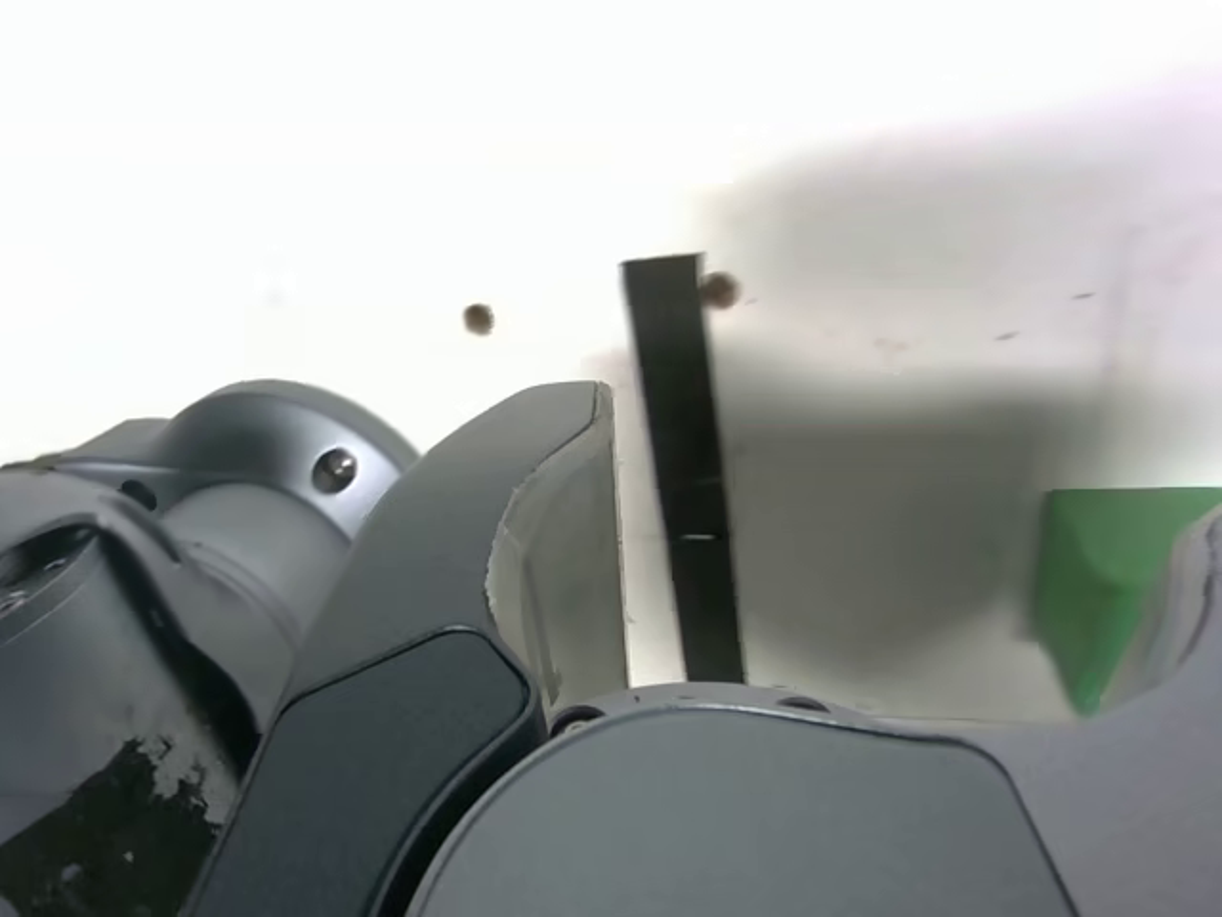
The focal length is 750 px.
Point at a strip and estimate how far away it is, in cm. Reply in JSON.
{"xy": [686, 478], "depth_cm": 21.0}
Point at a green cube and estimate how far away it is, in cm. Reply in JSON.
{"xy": [1114, 572], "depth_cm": 15.8}
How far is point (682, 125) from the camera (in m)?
0.167
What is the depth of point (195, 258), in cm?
20.8
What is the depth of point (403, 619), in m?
0.076
